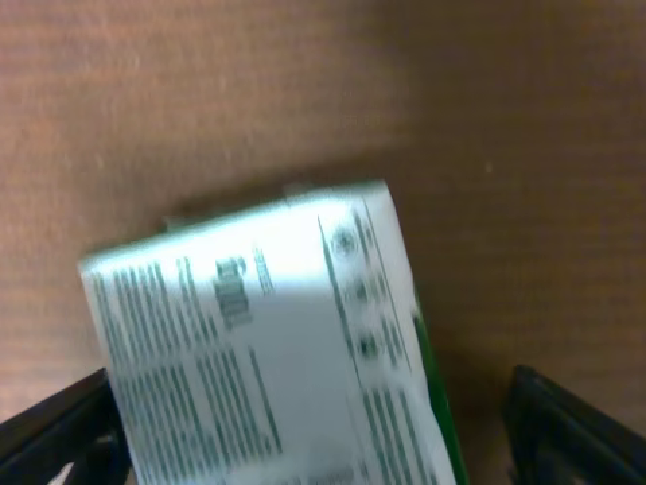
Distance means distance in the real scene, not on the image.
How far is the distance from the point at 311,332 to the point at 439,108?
6.1 cm

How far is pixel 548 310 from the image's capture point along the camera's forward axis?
0.326ft

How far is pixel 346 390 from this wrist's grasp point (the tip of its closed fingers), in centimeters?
2.5

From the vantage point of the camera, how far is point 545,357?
0.099 meters

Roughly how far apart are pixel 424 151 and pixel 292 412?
0.208 feet

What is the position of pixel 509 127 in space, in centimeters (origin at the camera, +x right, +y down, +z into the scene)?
(4.3, -2.7, 10.1)

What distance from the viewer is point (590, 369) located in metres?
0.099

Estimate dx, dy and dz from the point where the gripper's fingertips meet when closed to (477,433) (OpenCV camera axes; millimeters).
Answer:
(36, 8, 3)

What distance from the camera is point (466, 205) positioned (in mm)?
100

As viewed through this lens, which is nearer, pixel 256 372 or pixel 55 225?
pixel 256 372

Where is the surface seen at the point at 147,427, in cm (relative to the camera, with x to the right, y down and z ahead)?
(-2.9, 3.1, 7.3)

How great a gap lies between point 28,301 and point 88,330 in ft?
0.051

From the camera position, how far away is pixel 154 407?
73 millimetres

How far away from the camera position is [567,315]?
99 millimetres

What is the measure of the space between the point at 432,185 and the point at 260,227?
4.7cm

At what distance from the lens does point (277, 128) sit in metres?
0.101

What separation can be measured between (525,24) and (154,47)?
0.088 meters

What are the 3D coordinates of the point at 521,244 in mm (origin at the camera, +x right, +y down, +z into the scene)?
(45, 0, 100)

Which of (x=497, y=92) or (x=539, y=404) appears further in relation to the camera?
(x=497, y=92)

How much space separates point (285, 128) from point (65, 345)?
0.071 m

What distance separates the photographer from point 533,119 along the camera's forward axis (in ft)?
0.331

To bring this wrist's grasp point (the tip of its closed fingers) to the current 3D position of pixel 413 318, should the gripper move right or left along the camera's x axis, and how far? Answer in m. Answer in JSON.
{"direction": "right", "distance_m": 0.017}

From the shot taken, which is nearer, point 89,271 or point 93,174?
point 89,271

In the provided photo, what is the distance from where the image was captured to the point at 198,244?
0.236ft
